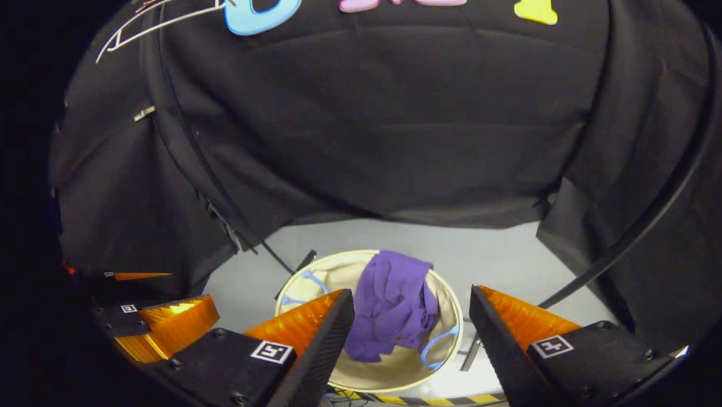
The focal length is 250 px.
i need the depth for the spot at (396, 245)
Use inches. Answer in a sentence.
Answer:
The depth is 41.6 inches.
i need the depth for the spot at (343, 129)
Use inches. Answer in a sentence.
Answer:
The depth is 30.2 inches.
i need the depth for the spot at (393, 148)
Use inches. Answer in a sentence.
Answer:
The depth is 31.7 inches.
